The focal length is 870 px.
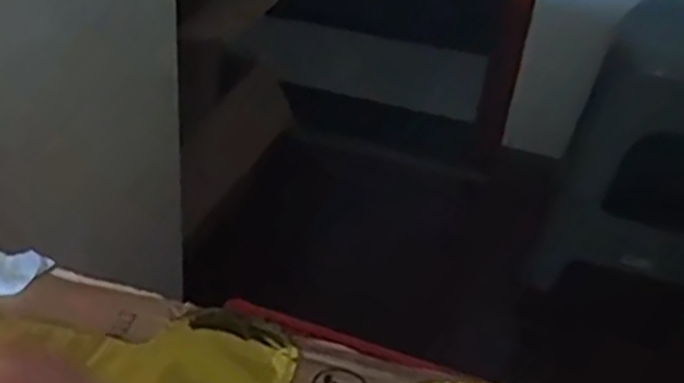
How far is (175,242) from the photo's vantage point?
1.455 m

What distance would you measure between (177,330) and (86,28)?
0.791 meters

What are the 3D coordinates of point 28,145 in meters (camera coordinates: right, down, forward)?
(-0.490, -0.075, 1.324)

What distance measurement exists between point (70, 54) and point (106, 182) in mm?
217

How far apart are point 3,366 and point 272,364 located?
35.5 cm

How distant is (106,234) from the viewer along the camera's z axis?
1408 millimetres

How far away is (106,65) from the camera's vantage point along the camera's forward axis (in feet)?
4.250

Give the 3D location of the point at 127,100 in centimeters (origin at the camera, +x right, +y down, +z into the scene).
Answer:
(-32.8, -14.1, 132.7)

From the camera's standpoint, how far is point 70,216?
4.521 feet

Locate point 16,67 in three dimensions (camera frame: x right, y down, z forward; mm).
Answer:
(-482, -187, 1261)

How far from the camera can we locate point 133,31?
4.182ft

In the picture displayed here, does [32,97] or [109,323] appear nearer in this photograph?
[109,323]

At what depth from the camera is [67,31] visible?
4.123ft

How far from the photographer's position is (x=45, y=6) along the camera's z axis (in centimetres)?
122.9

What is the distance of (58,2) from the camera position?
122.9cm

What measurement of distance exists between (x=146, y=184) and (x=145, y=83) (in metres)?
0.174

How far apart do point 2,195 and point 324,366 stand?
0.922m

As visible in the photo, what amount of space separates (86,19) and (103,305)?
74.3 cm

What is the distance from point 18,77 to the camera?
4.165 feet
